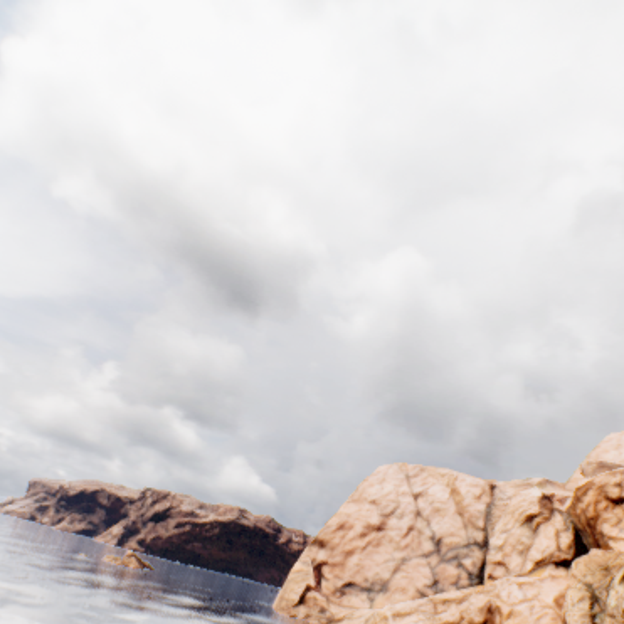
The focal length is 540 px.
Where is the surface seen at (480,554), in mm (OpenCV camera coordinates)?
(24635, 35916, 75030)

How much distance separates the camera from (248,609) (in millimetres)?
64446

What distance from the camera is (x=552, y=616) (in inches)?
1996

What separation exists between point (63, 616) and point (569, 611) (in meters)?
38.8

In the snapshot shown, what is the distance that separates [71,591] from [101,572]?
21.5 metres

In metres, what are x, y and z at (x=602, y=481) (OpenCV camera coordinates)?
(34.08, 20.32, 60.62)

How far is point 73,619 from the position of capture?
115 ft

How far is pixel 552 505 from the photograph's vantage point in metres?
66.9

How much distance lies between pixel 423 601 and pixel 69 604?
37.4 m

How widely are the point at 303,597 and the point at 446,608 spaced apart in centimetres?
2242

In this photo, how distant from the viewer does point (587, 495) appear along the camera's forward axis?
6092cm

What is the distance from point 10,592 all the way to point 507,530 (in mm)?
56471

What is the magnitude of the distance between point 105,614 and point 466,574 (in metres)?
53.6

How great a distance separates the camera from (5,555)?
59756 mm

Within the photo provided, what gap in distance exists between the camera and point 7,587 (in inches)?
1616

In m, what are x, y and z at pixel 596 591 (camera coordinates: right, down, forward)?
(23.90, 23.72, 42.64)

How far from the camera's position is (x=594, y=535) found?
58357 mm

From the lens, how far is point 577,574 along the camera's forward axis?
46.4m
